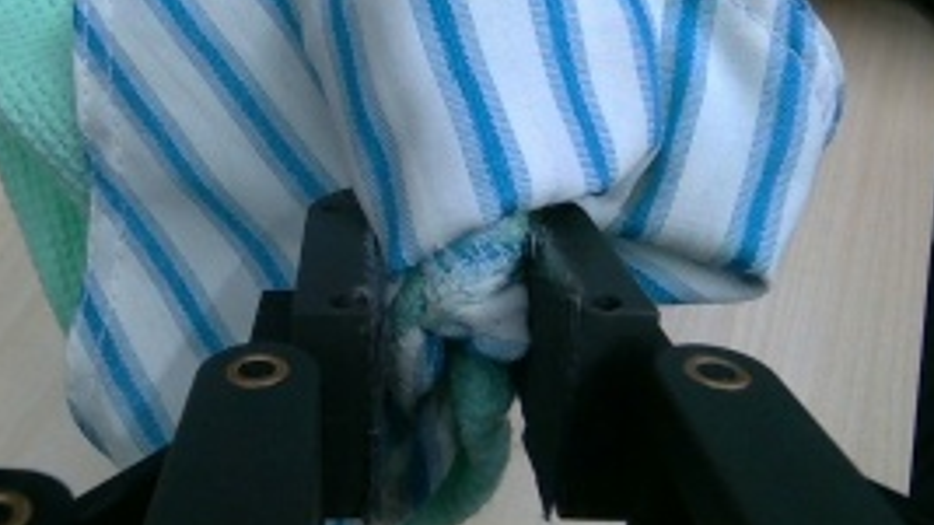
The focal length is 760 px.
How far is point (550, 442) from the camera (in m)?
0.082
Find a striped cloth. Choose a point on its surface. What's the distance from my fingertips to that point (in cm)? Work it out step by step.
Where the fingertips would meet: at (439, 253), depth ~ 11.4 cm
Striped cloth: at (421, 12), depth ~ 8.9 cm
Ahead = object depth - fingertip depth = 8.9 - 11.4 = -2.5 cm
Right of the fingertips ~ -0.4 cm
Down from the fingertips ~ -3.0 cm
Straight-line distance = sqrt(ahead**2 + right**2 + down**2) = sqrt((-2.5)**2 + (-0.4)**2 + (-3.0)**2) = 3.9 cm
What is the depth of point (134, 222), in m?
0.108
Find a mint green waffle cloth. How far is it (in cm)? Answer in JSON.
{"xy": [1, 19], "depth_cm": 12.1}
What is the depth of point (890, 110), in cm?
31.8
